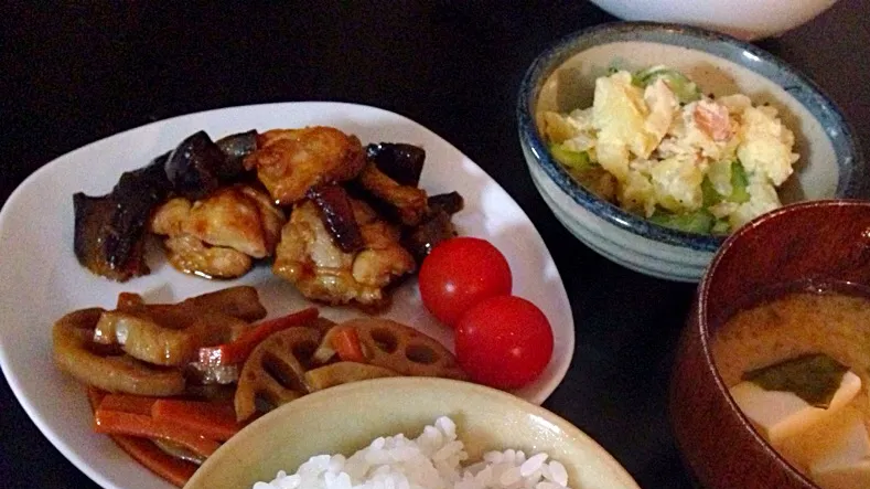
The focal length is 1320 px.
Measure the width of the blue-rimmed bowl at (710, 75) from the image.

Around 13.2 centimeters across.

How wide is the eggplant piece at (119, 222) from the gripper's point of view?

Somewhere near 2.8 centimeters.

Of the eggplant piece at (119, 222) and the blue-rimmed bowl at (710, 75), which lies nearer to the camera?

The eggplant piece.

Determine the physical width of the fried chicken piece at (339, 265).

Looks like 5.1 centimeters.

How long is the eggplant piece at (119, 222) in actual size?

Probably 4.8 centimeters.

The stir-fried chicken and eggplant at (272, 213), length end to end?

14.3 centimeters or so.

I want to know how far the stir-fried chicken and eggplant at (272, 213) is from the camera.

The camera is 49.5 centimeters from the stir-fried chicken and eggplant at (272, 213).

